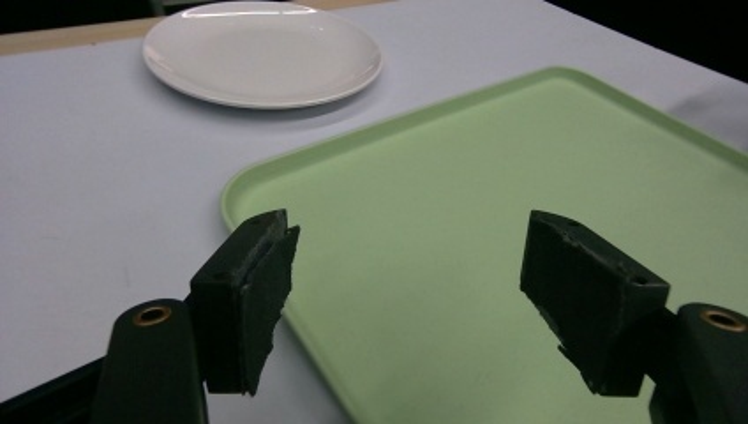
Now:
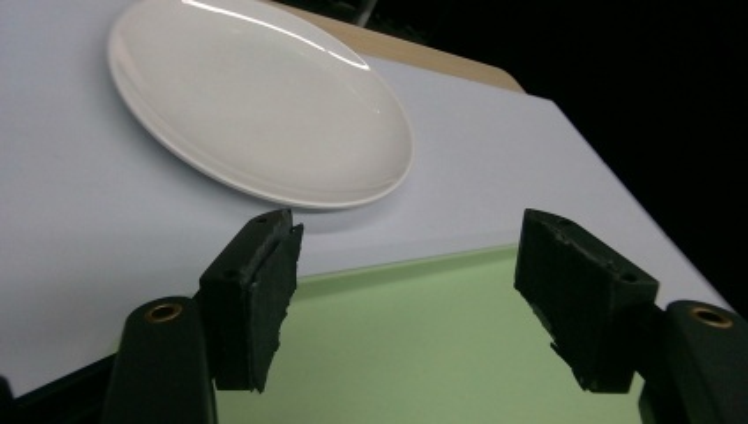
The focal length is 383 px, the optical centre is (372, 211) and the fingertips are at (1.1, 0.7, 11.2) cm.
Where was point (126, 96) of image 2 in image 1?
[162, 76]
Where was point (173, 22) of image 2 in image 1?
[184, 29]
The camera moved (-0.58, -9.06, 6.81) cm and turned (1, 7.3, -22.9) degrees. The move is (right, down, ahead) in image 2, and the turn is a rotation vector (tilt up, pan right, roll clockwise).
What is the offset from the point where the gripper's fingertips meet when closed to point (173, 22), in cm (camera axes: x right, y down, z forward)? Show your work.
Same point in image 1: (184, 29)
Lens distortion: small
With the camera's turn undone = (184, 29) rotated by (-1, -7.3, 22.9) degrees = (215, -45)
Disparity in y = -45 - 22 = -67 px
Pixels from centre = -45 - 211 = -256 px
Depth = (focal length * move down - pixels from centre * move ahead) / disparity = (383 * (-9.06) - (-256) * 6.81) / (-67) = (-3469.98 - (-1743.36)) / (-67) = -1726.62 / (-67) = 25.8 cm
Right of the camera ≈ -13.5 cm
Down from the camera ≈ -12.9 cm
Offset = (right, down, depth) - fingertips = (-13.5, -12.9, 25.8) - (1.1, 0.7, 11.2) = (-14.6, -13.6, 14.6) cm
Between the fingers? no
